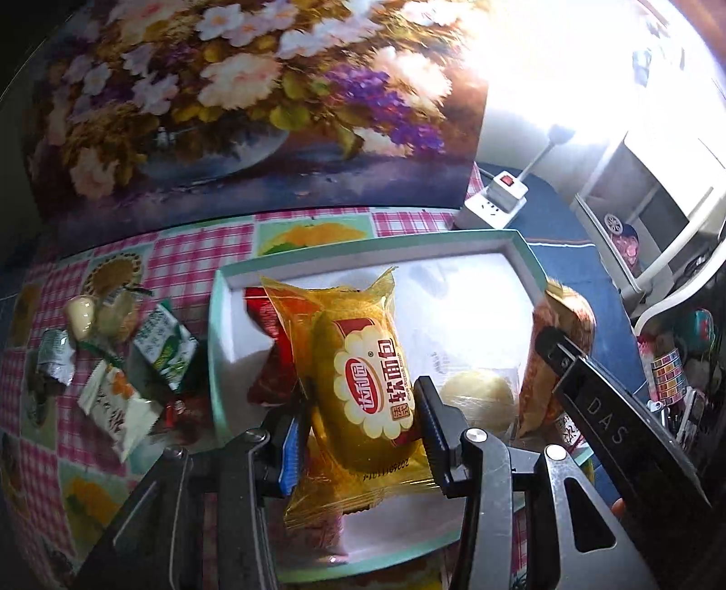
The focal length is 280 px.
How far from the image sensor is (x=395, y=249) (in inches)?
9.36

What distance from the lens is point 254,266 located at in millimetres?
209

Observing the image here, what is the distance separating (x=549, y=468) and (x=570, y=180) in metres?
0.58

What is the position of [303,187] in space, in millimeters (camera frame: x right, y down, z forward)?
(-59, -126, 258)

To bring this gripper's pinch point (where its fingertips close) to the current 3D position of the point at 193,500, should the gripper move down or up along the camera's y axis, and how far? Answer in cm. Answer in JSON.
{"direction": "down", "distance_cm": 1.9}

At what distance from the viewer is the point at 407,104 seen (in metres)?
0.21

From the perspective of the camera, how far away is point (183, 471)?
0.06 metres

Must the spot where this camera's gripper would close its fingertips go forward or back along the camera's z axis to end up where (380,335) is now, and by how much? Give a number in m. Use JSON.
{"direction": "back", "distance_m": 0.026}

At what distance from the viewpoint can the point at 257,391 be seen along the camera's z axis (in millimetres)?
172

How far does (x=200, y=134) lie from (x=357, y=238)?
0.19m

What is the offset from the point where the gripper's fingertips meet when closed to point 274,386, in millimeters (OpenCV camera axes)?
(-55, 13, 35)

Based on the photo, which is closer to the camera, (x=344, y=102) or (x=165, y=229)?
(x=344, y=102)

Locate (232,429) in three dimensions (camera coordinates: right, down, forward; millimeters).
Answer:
(-89, 80, 163)

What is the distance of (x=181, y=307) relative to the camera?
211 millimetres

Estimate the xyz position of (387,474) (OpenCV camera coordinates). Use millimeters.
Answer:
(10, 63, 95)

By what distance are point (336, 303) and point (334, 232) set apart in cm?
16.9

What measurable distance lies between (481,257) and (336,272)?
0.15 meters

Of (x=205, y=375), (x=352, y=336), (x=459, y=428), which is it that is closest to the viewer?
(x=459, y=428)

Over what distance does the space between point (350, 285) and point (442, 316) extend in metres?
0.08

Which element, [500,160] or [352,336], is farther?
[500,160]

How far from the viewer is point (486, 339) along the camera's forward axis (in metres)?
0.22

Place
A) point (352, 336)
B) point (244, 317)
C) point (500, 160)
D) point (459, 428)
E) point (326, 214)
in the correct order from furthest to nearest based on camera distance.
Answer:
1. point (500, 160)
2. point (326, 214)
3. point (244, 317)
4. point (352, 336)
5. point (459, 428)

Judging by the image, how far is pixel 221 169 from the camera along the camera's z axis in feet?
0.73

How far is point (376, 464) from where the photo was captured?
0.09 meters

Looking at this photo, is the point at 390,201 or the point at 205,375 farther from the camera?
the point at 390,201

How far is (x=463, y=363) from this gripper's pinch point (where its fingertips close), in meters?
0.11

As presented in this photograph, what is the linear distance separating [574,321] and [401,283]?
14.7 cm
